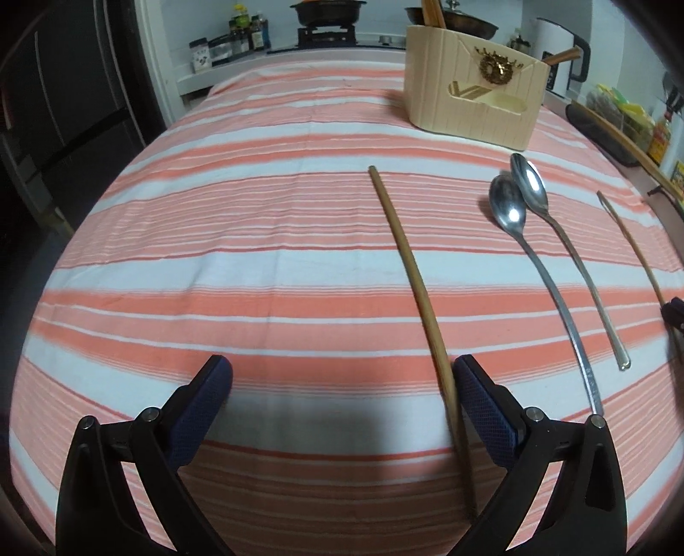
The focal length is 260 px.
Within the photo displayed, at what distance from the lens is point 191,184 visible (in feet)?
0.671

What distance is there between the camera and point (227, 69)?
0.467 metres

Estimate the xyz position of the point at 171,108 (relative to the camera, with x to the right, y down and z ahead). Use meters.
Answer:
(-0.462, -0.480, 0.498)

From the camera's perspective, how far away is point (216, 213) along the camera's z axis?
0.176m

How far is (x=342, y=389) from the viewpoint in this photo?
0.348 ft

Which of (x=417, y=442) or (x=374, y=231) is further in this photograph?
(x=374, y=231)

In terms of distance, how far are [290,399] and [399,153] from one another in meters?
0.214

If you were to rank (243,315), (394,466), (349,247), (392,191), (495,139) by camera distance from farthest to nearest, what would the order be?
(495,139)
(392,191)
(349,247)
(243,315)
(394,466)

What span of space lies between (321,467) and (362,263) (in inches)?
4.10

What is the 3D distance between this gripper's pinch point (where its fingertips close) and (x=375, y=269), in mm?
47

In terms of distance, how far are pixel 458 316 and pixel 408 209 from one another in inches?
3.23

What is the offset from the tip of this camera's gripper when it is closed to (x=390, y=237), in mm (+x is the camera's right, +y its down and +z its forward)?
(31, -62, 25)

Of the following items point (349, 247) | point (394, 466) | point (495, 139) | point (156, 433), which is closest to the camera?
point (156, 433)

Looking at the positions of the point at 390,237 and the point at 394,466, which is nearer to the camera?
the point at 394,466

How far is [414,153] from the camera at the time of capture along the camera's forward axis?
215mm

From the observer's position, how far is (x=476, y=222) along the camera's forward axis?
0.533ft

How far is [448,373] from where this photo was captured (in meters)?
0.106

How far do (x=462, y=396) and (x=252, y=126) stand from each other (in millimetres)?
334

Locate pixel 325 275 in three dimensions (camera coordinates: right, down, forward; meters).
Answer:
(-0.007, -0.004, 0.141)

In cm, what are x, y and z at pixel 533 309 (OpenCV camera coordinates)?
(11.2, 1.5, 12.2)

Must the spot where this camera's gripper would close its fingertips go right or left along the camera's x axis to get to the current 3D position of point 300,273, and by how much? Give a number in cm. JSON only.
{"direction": "left", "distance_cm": 2.1}

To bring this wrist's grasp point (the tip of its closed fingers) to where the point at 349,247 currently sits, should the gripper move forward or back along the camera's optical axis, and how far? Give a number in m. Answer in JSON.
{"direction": "forward", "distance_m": 0.021}

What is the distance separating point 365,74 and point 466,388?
583 millimetres

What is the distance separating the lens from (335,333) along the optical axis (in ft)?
0.398

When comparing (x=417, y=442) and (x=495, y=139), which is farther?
(x=495, y=139)

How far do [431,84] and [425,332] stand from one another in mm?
250

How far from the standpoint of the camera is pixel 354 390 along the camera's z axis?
106 millimetres
